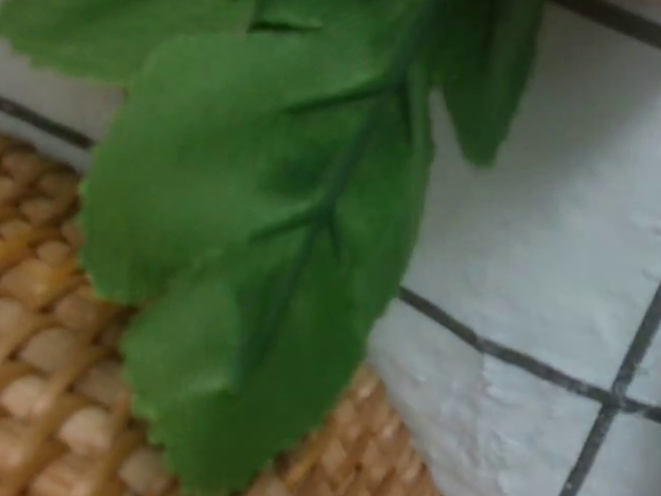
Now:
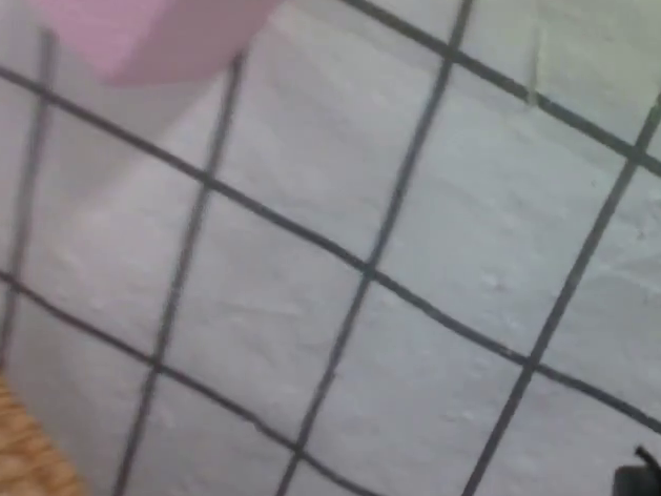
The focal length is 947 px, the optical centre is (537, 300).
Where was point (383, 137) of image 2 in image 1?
out of view
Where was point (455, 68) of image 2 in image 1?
out of view
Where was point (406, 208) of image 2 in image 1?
out of view
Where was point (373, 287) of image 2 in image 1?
out of view
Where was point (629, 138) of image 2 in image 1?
out of view
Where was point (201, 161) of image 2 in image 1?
out of view
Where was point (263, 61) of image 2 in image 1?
out of view
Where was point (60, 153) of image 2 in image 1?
out of view
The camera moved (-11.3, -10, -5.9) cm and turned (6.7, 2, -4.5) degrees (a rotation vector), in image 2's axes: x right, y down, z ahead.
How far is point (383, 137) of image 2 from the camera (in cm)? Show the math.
Same point in image 1: out of view, so can't triangulate
Estimated depth ≈ 19.5 cm
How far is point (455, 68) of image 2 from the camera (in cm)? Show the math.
Same point in image 1: out of view, so can't triangulate
Estimated depth ≈ 18.6 cm
